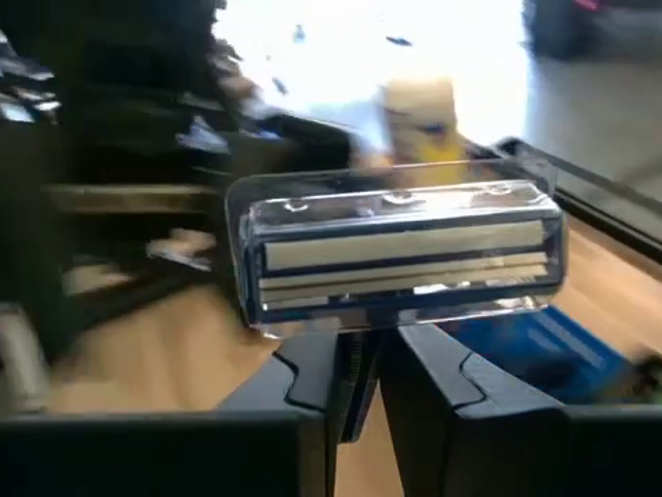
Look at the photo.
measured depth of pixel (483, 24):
12 feet.
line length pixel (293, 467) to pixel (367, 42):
13 feet.
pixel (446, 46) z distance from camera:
12 feet.
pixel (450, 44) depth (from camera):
12 feet.
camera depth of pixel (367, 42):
12 feet.
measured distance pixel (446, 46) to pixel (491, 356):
13 feet.
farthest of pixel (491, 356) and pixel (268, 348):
Pixel (268, 348).
